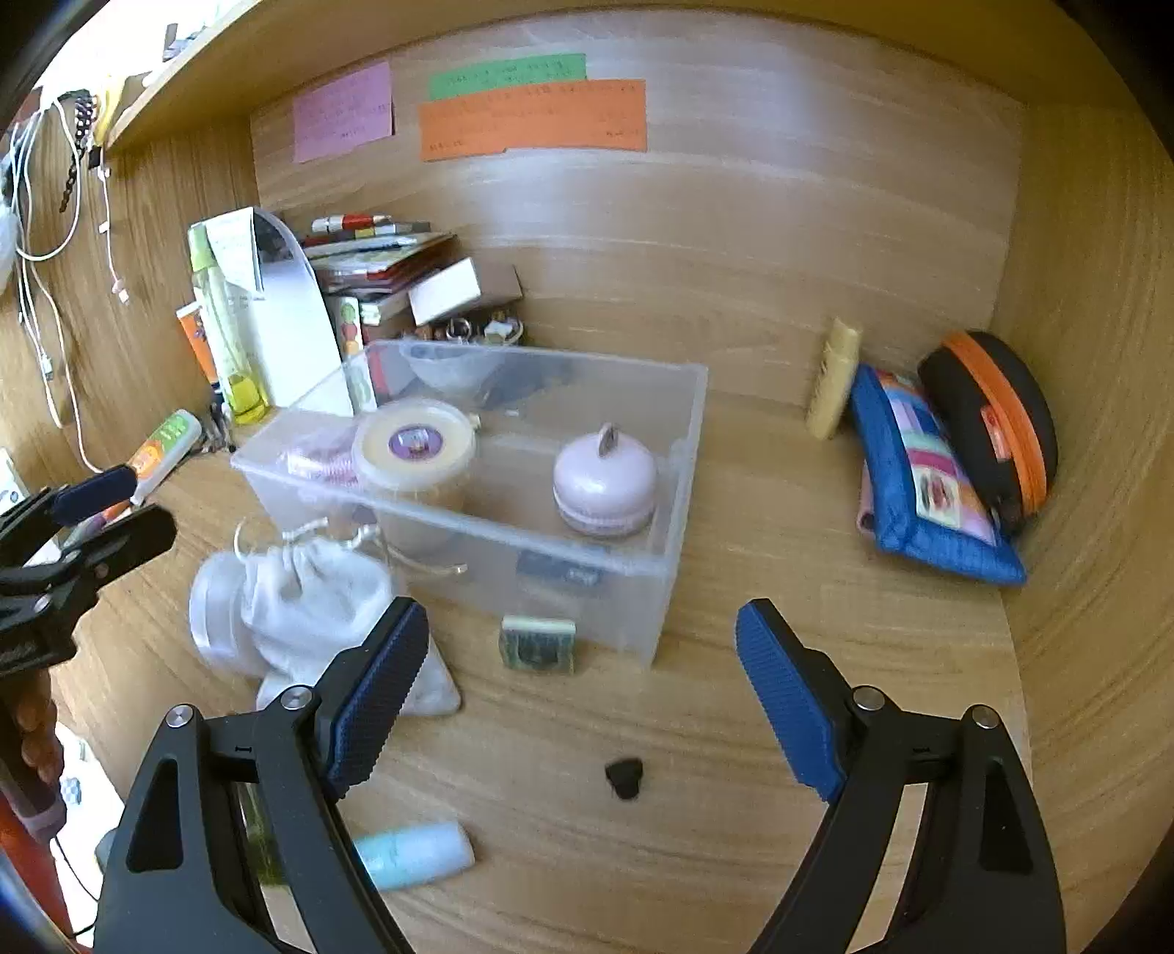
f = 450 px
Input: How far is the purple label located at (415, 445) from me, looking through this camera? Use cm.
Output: Approx. 22.5 cm.
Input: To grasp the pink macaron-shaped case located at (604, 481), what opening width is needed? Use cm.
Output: Approx. 6.0 cm.
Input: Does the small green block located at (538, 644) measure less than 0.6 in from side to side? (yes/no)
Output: No.
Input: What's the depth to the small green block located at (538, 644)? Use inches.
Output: Approx. 7.7 in.
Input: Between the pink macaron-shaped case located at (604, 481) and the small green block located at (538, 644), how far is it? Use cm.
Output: Approx. 9.4 cm.
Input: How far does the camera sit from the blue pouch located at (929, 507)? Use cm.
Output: Approx. 20.0 cm.
